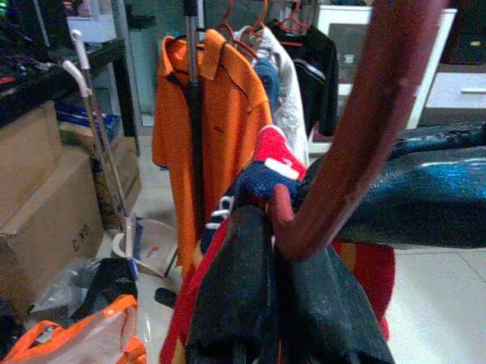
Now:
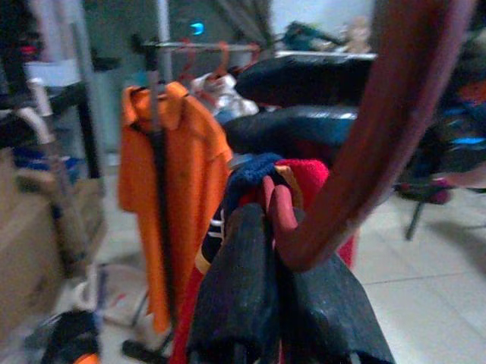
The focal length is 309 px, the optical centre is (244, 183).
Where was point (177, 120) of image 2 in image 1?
[214, 71]
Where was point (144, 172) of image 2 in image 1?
[180, 125]
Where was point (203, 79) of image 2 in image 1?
[240, 32]
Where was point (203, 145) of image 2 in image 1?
[240, 96]
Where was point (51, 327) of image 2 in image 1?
[93, 271]
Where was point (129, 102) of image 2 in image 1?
[165, 53]
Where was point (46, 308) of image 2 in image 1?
[88, 253]
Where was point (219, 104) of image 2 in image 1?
[256, 59]
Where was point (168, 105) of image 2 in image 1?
[205, 55]
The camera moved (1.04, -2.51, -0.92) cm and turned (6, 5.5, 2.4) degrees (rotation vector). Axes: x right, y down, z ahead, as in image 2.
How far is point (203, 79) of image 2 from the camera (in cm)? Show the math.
In image 1: (240, 32)
Lens distortion: small
Corrected for the turn = (240, 32) rotated by (-6, -5.5, -2.4) degrees = (206, 70)
Shift in y = 70 - 79 = -9 px, too small to triangulate
Depth: about 96.2 cm
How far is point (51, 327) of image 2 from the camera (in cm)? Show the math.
In image 1: (93, 271)
Lens distortion: small
Corrected for the turn = (93, 271) rotated by (-6, -5.5, -2.4) degrees = (52, 321)
Shift in y = 321 - 327 = -6 px, too small to triangulate
Depth: about 88.4 cm
